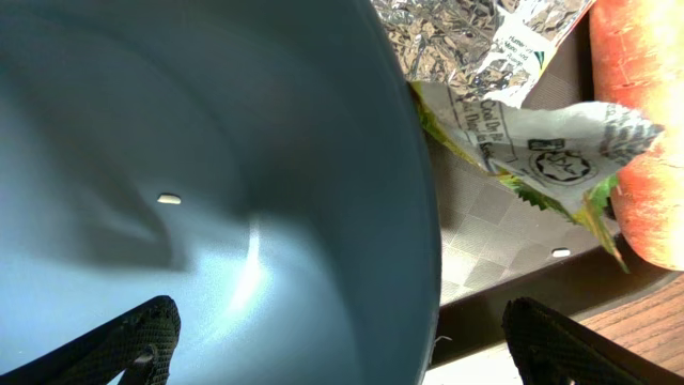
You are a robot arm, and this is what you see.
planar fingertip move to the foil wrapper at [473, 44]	Right: 35 mm, up: 67 mm.
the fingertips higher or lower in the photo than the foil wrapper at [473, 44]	Lower.
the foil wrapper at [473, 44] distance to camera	90 mm.
